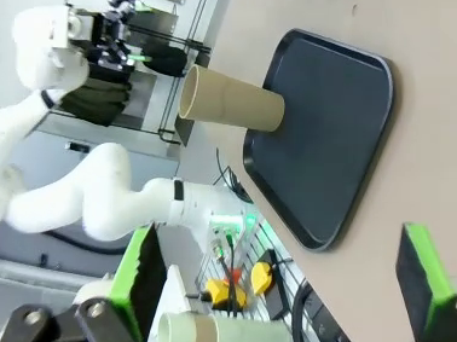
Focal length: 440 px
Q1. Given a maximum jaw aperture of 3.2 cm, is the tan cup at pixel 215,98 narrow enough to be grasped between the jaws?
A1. No

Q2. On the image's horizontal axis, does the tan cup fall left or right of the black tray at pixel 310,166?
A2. Left

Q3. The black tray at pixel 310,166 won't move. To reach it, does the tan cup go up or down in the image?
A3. Down

